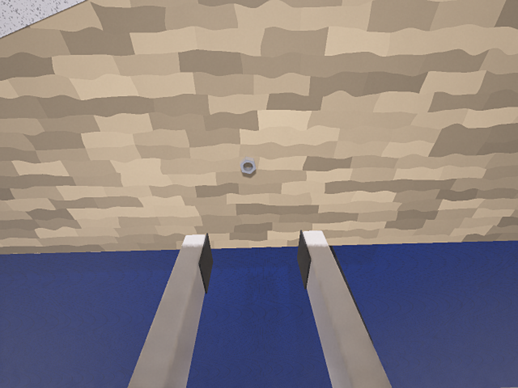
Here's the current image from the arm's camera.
**From this vantage point, how far off is the nut at (246, 169) (inches)? Roughly is fine. Answer in JSON.**
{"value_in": 7}

**The spot at (383, 5): less than 3 inches from camera? Answer in JSON.**
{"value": false}

**If I drew a straight line from the nut at (246, 169) to the spot at (114, 75), how long would it be (inches)? Roughly is fine. Answer in JSON.**
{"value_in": 5}

**Camera-to-spot at (501, 107) range (inches)? Roughly is fine. Answer in JSON.**
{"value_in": 7}

**depth of the spot at (459, 108)
(in inches) Roughly is fine. Answer in JSON.**
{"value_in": 7}

**Camera-to-spot at (410, 189) range (inches)? Roughly is fine. Answer in JSON.**
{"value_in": 8}

**Which of the spot at (136, 317) and the spot at (114, 75) is at the front, depth-wise? Answer in JSON.**
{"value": "spot at (114, 75)"}

